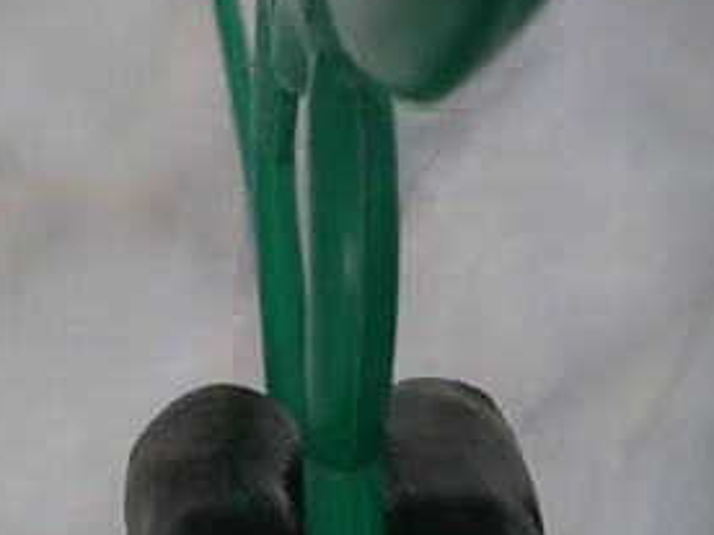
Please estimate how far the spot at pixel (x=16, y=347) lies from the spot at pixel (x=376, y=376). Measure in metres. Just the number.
0.685

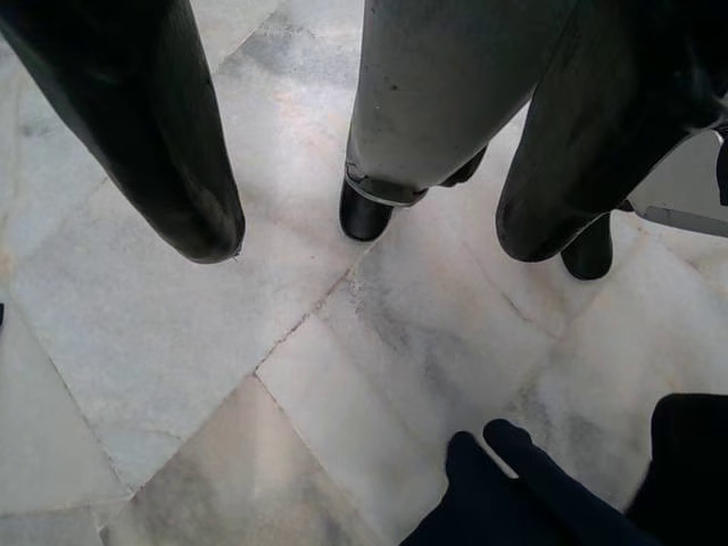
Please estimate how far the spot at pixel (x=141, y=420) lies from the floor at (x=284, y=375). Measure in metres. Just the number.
0.188

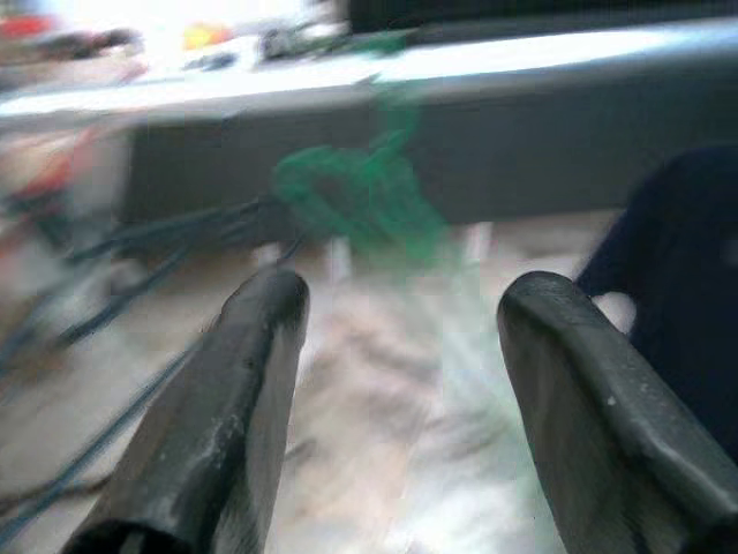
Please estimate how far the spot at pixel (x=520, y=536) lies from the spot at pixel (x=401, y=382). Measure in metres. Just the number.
0.369

